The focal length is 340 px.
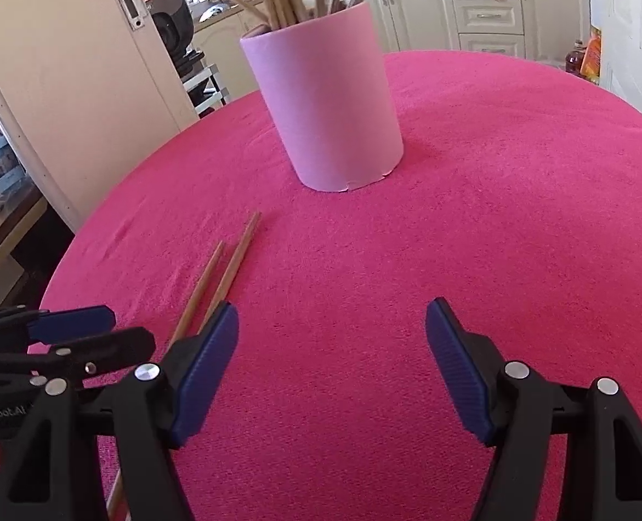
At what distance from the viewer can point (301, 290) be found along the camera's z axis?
0.17m

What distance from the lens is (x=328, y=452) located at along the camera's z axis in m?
0.11

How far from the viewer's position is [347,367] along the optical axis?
0.13 m

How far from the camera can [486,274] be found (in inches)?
5.35

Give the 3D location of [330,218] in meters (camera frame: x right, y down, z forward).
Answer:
(0.006, -0.024, 0.195)

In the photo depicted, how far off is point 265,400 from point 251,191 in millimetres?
157

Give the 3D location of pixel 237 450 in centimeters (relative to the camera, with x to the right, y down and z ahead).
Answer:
(-3.4, 7.8, 11.9)

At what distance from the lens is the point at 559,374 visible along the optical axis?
96mm

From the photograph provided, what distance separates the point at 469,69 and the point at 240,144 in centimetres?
24.0

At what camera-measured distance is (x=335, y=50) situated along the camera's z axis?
0.479 feet

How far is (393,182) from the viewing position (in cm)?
19.8

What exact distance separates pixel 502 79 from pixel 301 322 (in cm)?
27.3

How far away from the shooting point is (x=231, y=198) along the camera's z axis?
247 millimetres

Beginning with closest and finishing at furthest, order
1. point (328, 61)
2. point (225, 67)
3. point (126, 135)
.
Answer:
point (328, 61), point (126, 135), point (225, 67)

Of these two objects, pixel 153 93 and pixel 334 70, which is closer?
pixel 334 70

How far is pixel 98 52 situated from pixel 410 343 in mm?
530

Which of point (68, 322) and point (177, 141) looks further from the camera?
point (177, 141)

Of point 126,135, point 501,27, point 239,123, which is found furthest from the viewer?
point 501,27

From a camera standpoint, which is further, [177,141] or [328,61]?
[177,141]

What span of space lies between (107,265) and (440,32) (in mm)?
2036

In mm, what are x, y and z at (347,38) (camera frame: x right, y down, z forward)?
(12, -109, 142)

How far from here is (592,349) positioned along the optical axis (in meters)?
0.10

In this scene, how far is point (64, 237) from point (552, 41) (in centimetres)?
214.3
